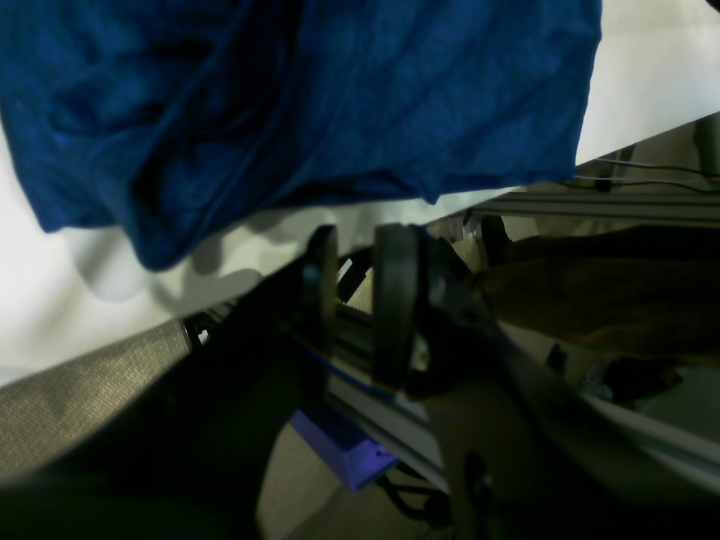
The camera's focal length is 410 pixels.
> Which is the more distant of the spot at <114, 98> and the spot at <325, 202>?
spot at <325, 202>
> Which is the more distant of the spot at <464, 148> and the spot at <308, 118>?
spot at <464, 148>
> what depth is the spot at <242, 149> at
Use meters. A rough figure will do. Leave out the unit.
0.13
